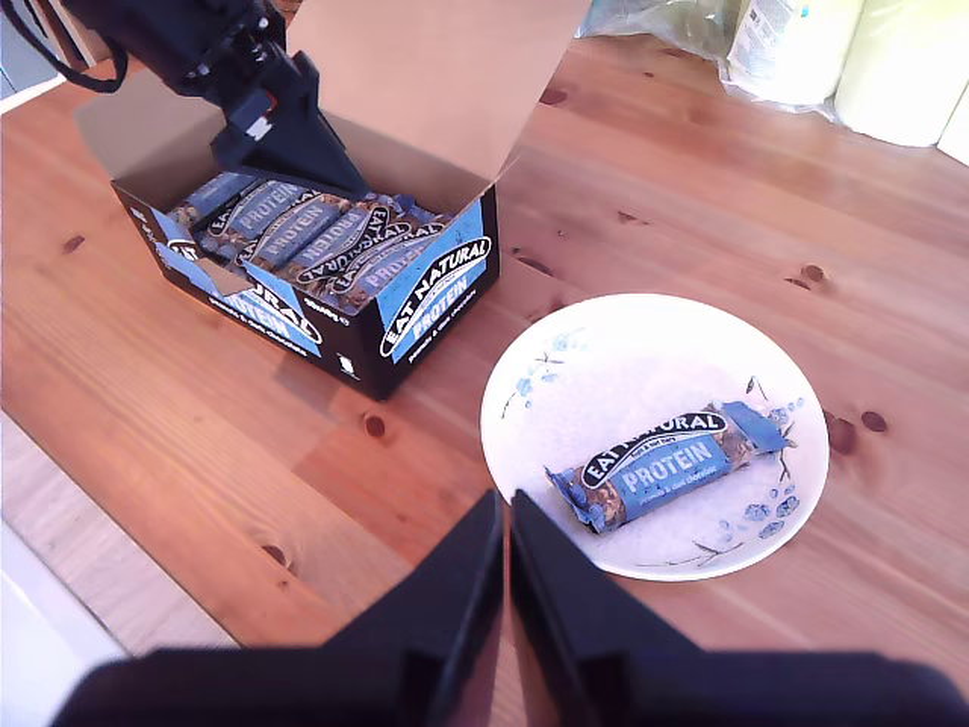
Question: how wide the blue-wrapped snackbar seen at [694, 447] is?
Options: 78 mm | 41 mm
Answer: 41 mm

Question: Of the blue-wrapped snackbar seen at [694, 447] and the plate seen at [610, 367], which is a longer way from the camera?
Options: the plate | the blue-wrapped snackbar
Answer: the plate

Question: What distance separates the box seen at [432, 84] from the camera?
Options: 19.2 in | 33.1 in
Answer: 19.2 in

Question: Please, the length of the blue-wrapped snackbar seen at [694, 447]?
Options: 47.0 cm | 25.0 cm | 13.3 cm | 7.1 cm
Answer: 13.3 cm

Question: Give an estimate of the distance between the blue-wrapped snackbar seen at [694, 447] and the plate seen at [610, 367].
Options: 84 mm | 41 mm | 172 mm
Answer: 84 mm

